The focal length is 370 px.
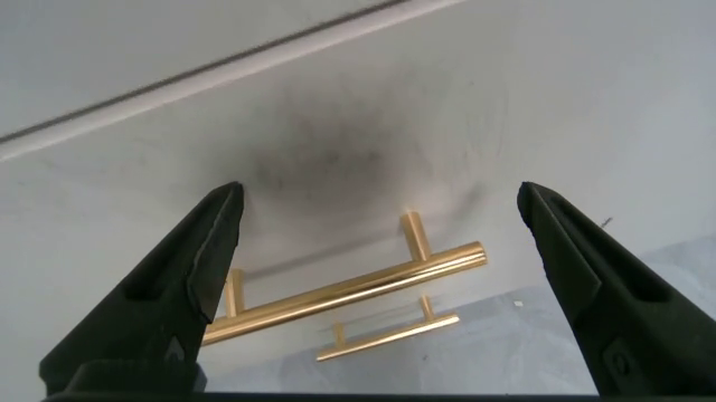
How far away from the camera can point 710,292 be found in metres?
0.524

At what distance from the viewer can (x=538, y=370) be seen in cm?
53.5

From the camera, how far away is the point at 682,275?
540mm

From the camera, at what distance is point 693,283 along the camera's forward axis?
53.3 cm

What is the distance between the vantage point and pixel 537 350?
0.547 metres
